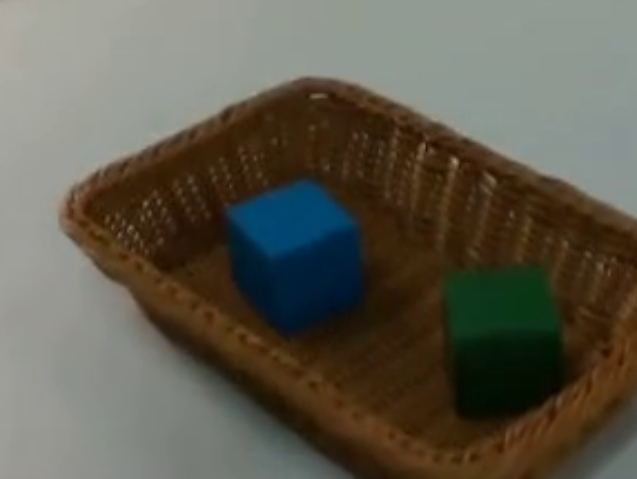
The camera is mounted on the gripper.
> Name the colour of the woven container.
Brown
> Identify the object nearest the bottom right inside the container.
A green cube
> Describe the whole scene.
A brown woven basket sits on a plain, pale surface, running past the right and bottom edges of the picture. Inside it are two cubes, one blue and one green, set apart from each other.
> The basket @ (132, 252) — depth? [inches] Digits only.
25.8
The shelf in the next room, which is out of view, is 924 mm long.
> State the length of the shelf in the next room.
924 mm
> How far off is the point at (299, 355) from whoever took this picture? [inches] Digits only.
26.2
